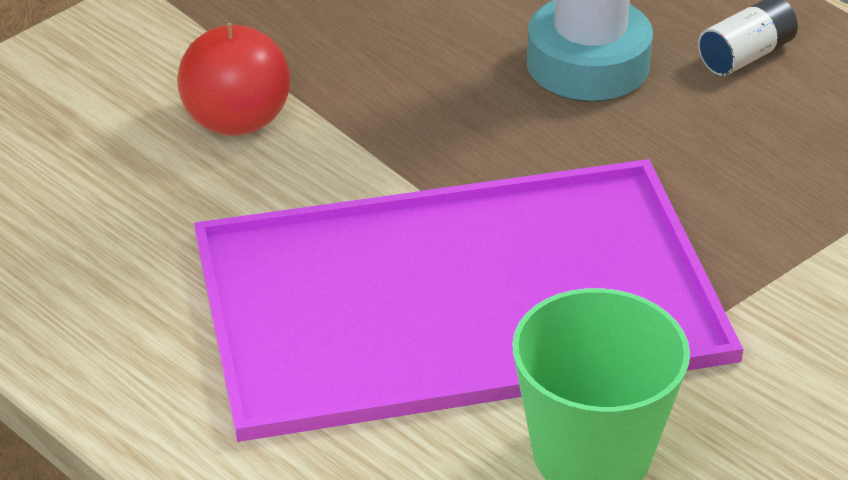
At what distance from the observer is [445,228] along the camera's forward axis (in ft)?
3.748

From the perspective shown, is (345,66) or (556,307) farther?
(345,66)

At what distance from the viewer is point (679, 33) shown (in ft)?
4.270

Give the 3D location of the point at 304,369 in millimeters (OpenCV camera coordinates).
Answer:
(-65, 71, 1052)

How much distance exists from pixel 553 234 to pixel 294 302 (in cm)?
16.2

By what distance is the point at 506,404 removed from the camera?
1.037 metres

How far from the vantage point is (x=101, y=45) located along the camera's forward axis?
1.290 metres

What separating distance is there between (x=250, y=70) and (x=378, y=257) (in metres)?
0.148

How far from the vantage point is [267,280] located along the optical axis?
1.107 meters

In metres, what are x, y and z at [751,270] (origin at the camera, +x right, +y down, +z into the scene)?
(0.191, 0.018, 1.119)

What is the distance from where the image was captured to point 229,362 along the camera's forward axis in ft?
3.432

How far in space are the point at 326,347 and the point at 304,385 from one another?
0.032 meters

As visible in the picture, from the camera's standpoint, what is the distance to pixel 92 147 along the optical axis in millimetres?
1206

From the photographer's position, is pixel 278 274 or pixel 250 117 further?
pixel 250 117

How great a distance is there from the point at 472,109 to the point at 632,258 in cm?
17.4

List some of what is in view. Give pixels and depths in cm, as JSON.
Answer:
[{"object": "tray", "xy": [434, 291], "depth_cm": 110.0}, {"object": "battery", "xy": [747, 36], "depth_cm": 124.9}]

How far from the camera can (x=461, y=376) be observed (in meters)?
1.048

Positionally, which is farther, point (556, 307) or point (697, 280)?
point (697, 280)
